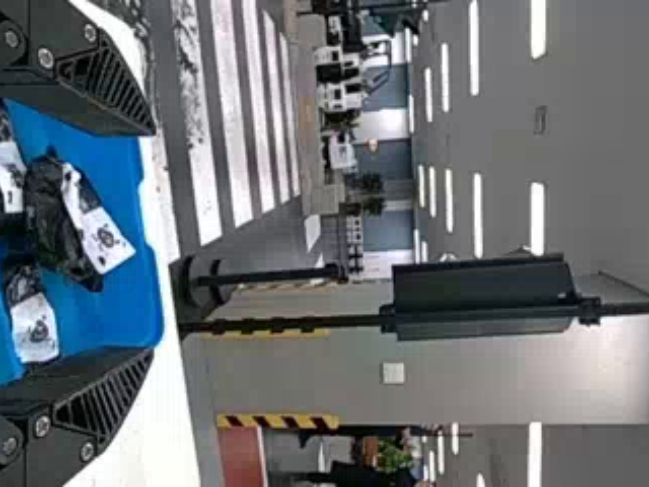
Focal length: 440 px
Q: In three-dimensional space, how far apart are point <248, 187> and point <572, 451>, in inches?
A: 143.1 inches
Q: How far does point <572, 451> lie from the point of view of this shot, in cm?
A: 383.7 centimeters
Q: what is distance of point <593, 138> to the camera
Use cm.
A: 325.2 centimeters
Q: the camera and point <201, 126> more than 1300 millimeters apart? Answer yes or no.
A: yes
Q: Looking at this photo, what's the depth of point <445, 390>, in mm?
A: 2636 millimeters
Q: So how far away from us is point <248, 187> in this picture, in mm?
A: 3924 millimeters
